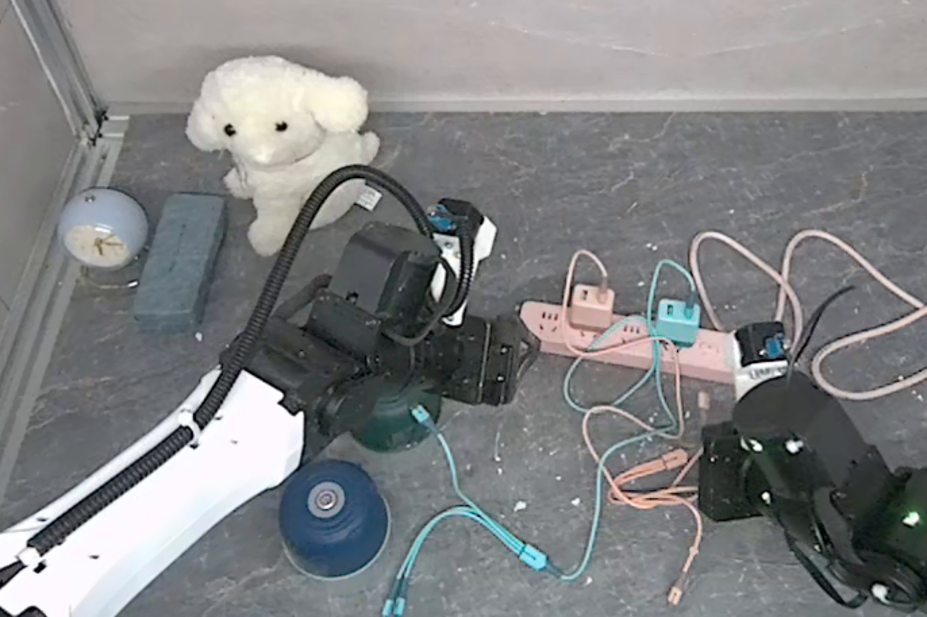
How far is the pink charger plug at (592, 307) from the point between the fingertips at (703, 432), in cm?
17.7
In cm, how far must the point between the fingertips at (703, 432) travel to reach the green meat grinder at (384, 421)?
27.4
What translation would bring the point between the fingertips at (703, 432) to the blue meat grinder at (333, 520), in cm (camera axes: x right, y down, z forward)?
-30.7, 5.6, -5.8
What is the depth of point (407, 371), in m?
0.684
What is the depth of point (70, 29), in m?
1.177
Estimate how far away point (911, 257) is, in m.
1.093
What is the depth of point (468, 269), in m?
0.694
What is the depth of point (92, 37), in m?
1.196
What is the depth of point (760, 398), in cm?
66.4
